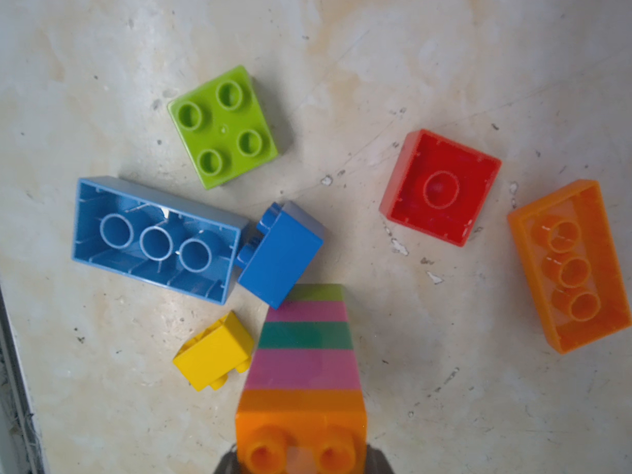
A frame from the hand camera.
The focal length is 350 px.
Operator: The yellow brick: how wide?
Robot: 2.1 centimetres.
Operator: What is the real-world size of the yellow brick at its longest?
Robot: 3.4 centimetres.
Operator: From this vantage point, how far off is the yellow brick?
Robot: 15.8 centimetres.
